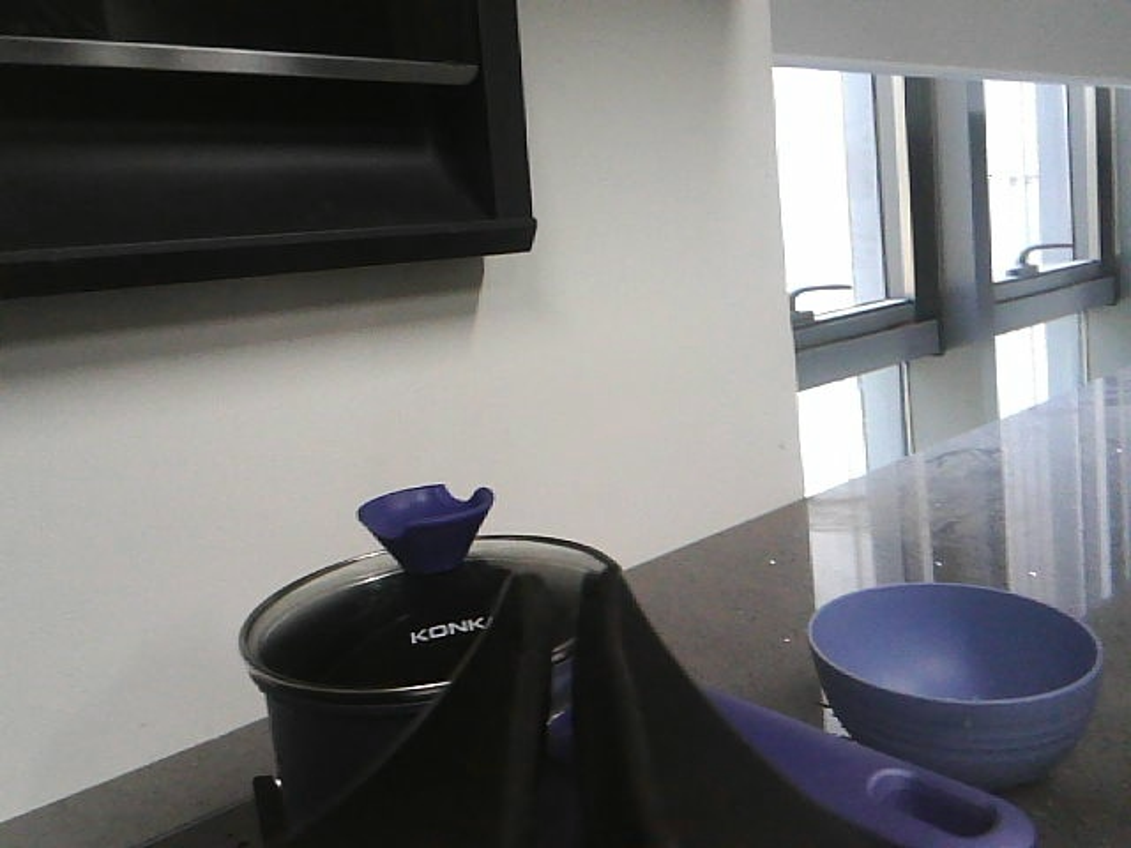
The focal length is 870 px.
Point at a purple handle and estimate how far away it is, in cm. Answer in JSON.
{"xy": [866, 790], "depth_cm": 21.2}
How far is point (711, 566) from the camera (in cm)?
80.1
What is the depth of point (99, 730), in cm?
54.7
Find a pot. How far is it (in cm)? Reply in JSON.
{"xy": [382, 700], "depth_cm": 31.7}
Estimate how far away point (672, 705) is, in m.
0.080
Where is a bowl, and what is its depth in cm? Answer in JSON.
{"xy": [955, 679], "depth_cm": 52.2}
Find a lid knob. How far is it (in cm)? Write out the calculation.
Location: (426, 525)
Edge pixels: (368, 530), (478, 530)
Size in the image = 478 - 368 = 110 px
Real size ~ 4.8 cm
Distance from the camera = focal length * real size / size in the image = 870 * 4.8 / 110 = 38.0 cm
